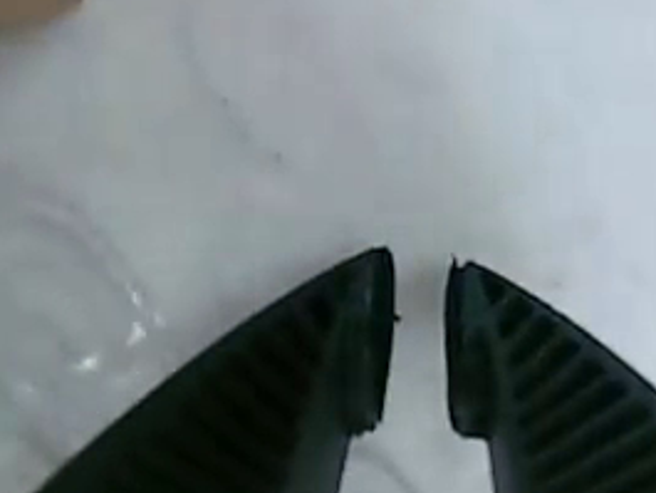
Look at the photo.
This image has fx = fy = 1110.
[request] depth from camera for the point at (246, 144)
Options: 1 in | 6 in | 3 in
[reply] 6 in
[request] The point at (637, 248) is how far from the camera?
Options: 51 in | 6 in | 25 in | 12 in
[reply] 6 in
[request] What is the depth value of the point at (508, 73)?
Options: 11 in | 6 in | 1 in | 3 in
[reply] 6 in
